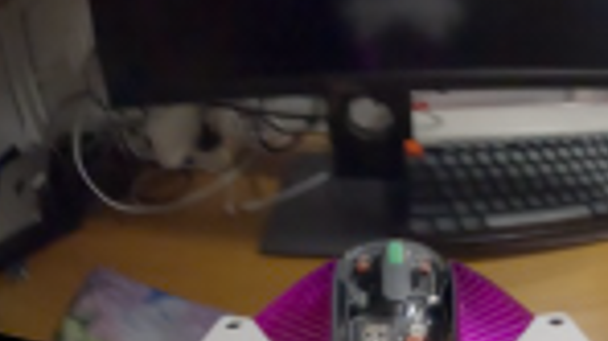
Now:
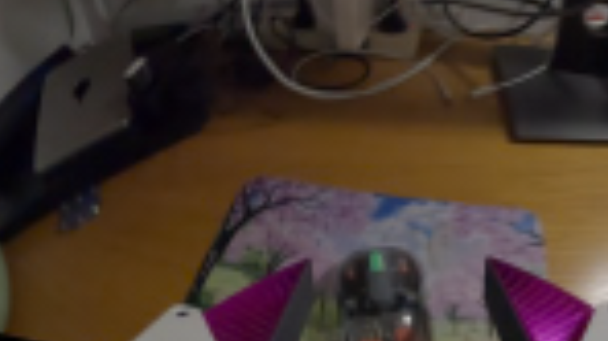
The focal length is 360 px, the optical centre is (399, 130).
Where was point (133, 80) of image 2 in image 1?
[38, 190]
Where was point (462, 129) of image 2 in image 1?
[226, 241]
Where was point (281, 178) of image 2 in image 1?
[109, 269]
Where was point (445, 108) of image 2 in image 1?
[224, 221]
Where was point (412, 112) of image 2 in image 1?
[199, 225]
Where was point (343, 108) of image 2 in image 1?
[158, 219]
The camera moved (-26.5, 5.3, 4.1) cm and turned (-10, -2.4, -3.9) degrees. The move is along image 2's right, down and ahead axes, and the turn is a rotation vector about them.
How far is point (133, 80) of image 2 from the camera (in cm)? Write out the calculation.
In image 1: (38, 190)
Lens distortion: too large to triangulate
Estimated depth ~ 30.9 cm
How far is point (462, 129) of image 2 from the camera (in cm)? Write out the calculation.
In image 1: (226, 241)
Lens distortion: too large to triangulate
Estimated depth ~ 37.2 cm
